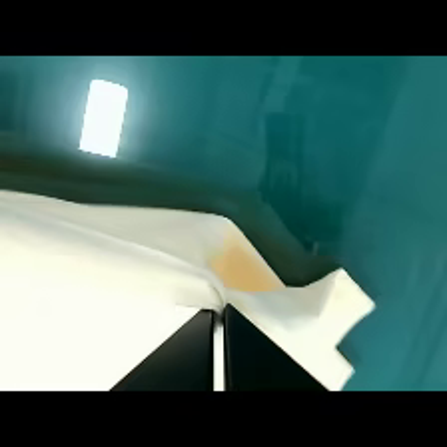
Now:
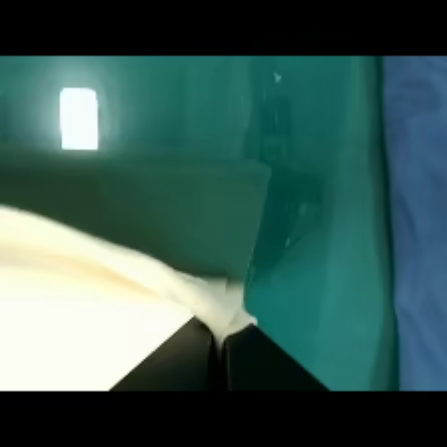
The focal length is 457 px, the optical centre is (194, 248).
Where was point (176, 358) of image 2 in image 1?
on the gripper
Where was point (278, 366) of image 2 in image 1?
on the gripper
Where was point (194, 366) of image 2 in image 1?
on the gripper
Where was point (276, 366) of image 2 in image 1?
on the gripper
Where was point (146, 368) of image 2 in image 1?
on the gripper
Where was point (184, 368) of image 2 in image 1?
on the gripper
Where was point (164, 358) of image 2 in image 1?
on the gripper
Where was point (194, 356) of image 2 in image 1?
on the gripper
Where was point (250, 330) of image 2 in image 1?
on the gripper
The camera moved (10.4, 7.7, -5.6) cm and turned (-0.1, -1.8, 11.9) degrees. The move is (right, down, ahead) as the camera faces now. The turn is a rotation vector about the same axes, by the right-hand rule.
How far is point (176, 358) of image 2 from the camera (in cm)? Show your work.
Match in image 1: it moves with the camera, so can't triangulate
Estimated depth ≈ 11.9 cm
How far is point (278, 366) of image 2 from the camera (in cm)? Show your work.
Match in image 1: it moves with the camera, so can't triangulate
Estimated depth ≈ 11.6 cm
